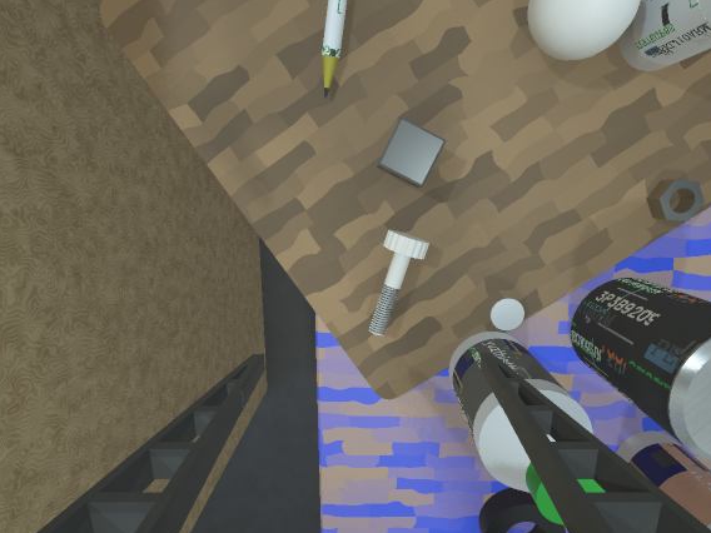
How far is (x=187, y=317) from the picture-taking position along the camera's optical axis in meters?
0.68

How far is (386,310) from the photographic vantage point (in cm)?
27.5

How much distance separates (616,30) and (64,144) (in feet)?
1.56

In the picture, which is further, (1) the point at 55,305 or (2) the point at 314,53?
(1) the point at 55,305

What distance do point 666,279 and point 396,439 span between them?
0.23 metres

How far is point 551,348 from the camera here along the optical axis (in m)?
0.30

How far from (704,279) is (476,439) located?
0.695 feet

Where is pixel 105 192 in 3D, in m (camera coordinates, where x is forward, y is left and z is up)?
(0.482, 0.288, 0.085)

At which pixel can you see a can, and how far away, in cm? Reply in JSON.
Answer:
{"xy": [681, 364], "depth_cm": 18.7}

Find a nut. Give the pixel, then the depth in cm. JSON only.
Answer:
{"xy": [685, 202], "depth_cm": 26.6}

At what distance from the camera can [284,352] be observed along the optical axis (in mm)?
1164

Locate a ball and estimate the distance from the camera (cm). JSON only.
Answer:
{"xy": [581, 14], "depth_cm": 20.9}

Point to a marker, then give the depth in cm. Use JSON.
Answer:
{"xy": [334, 28], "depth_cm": 25.3}

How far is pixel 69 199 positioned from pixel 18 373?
0.17 meters

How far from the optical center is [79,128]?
1.448 feet

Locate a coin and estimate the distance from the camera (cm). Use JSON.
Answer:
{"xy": [507, 314], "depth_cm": 29.0}

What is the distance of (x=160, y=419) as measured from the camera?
0.60 meters

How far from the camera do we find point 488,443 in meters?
0.21

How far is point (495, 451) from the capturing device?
20.4cm

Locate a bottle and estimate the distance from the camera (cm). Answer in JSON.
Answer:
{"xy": [493, 421], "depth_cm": 20.7}

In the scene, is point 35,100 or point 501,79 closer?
point 501,79

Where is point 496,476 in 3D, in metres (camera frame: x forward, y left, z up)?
(0.213, -0.076, -0.113)
